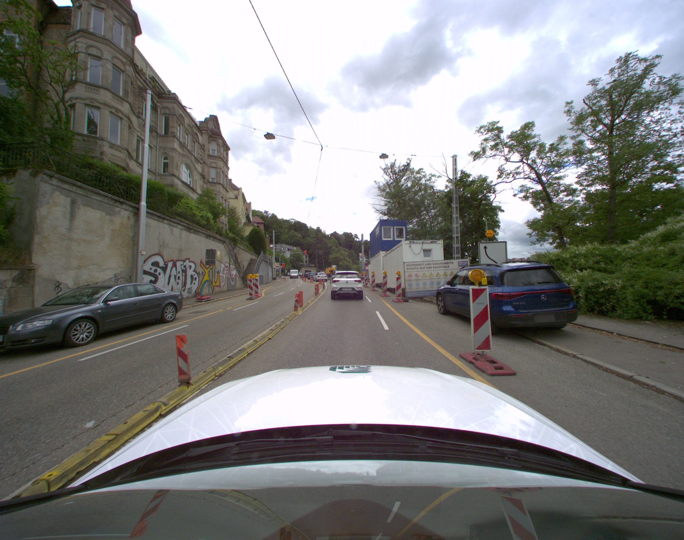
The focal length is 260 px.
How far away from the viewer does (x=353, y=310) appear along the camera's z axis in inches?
395

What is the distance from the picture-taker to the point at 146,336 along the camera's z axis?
6634 mm

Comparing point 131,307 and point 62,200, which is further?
point 62,200

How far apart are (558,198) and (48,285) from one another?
22.9 m

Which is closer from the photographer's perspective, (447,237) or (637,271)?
(637,271)

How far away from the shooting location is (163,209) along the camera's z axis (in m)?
14.9

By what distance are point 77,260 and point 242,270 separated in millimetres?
20601

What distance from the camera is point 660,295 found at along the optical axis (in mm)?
6035

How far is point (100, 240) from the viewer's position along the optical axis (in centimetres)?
992

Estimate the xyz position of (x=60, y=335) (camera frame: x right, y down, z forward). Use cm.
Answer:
(-619, 143, 553)

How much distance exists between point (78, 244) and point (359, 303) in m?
11.0

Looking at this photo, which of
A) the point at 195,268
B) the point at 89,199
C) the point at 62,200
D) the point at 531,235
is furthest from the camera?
the point at 195,268

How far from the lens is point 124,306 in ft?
22.7

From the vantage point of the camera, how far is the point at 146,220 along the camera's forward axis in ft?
39.6

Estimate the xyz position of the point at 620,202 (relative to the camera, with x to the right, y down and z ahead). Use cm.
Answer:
(1437, -340, 1346)

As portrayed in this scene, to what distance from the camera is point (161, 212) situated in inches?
575

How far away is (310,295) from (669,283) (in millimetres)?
14560

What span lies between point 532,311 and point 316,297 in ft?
35.8

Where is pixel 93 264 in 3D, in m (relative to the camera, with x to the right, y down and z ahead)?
(-9.54, -0.13, 9.62)

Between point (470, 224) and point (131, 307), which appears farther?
point (470, 224)

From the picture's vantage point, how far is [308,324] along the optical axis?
741 centimetres

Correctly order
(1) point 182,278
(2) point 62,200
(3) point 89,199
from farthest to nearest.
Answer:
(1) point 182,278 > (3) point 89,199 > (2) point 62,200

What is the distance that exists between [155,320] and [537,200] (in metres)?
19.7
